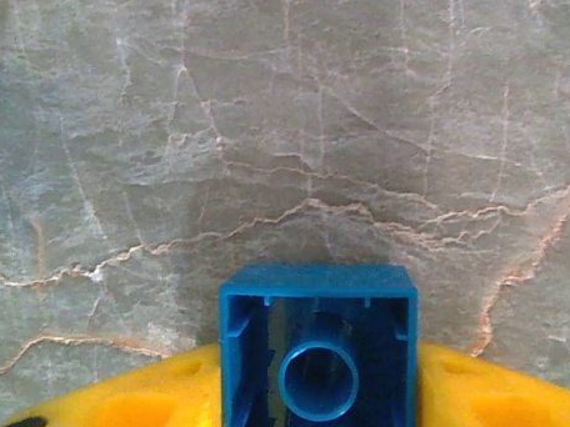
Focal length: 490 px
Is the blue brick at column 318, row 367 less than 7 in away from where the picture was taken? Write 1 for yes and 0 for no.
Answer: 1
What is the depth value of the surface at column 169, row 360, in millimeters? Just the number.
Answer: 84
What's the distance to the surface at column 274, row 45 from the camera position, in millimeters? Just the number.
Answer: 98
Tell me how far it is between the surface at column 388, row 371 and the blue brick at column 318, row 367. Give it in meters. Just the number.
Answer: 0.013
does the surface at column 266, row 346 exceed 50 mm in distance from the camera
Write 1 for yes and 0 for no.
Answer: 1
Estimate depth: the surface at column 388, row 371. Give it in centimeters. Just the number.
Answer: 9.5
